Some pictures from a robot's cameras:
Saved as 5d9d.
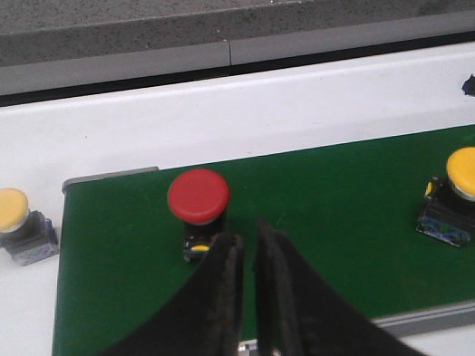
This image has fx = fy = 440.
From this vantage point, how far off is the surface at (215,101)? 50.5cm.
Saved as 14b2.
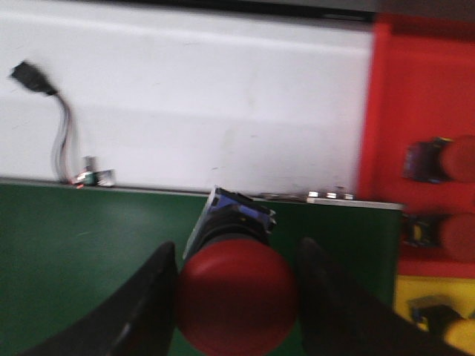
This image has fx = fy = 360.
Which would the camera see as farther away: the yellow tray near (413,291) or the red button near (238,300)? The yellow tray.
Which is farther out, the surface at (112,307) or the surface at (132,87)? The surface at (132,87).
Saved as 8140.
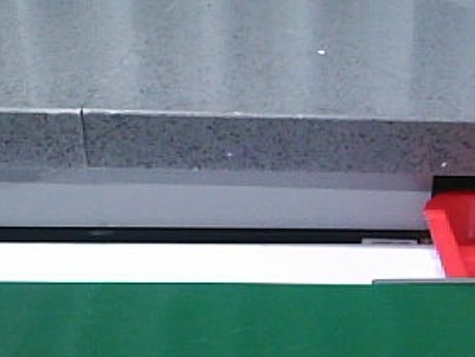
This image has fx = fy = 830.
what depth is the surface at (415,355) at 32.3cm.
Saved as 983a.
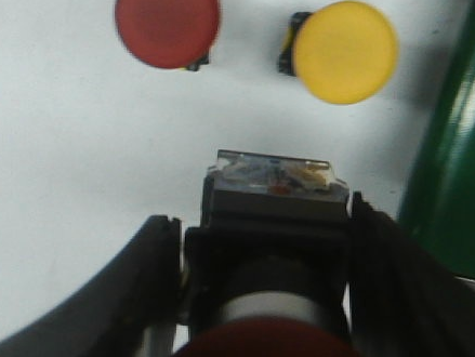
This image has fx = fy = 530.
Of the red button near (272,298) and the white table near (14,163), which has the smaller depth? The red button.
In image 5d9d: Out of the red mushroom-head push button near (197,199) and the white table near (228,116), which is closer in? The red mushroom-head push button.
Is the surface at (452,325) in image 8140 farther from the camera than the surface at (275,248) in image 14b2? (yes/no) Yes.
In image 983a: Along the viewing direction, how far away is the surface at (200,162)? 28.0cm.
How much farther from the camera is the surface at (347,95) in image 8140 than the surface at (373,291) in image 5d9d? 23.8cm.
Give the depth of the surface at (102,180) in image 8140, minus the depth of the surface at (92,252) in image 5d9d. 21.7cm.
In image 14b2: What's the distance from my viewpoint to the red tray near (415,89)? 35.8cm.
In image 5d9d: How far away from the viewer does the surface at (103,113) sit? 50.2cm.
